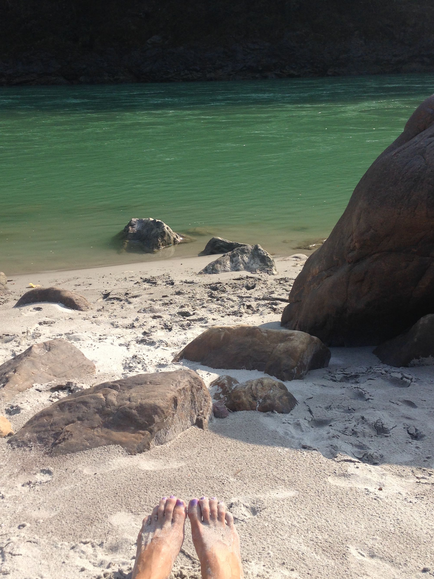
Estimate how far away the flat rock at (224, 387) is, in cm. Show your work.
Edge pixels: (234, 377), (214, 399)
Actual size: about 14.4 cm
Size in the image = sqrt((234 - 214)^2 + (399 - 377)^2) = 30 px
Focal length: about 600 px
Depth = focal length * actual size / size in the image = 600 * 14.4 / 30 = 288.0 cm
